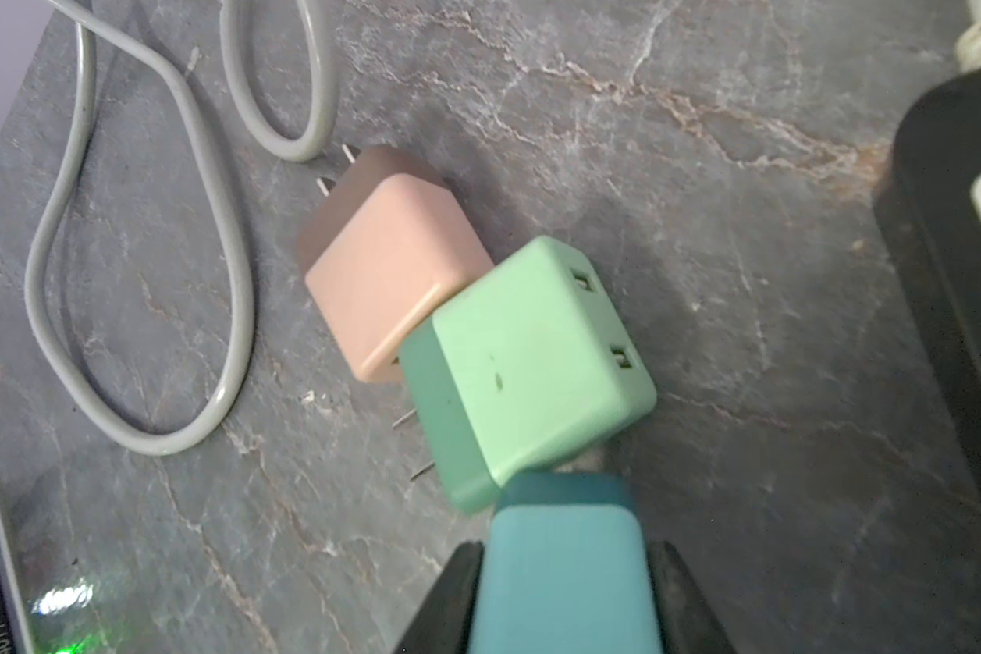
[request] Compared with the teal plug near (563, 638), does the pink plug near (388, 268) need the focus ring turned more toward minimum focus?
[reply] no
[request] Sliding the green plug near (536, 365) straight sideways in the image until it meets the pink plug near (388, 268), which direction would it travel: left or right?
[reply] left
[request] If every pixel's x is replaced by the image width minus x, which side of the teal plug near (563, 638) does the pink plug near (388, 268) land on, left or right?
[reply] right
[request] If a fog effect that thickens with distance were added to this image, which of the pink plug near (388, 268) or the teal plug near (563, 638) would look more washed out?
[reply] the pink plug
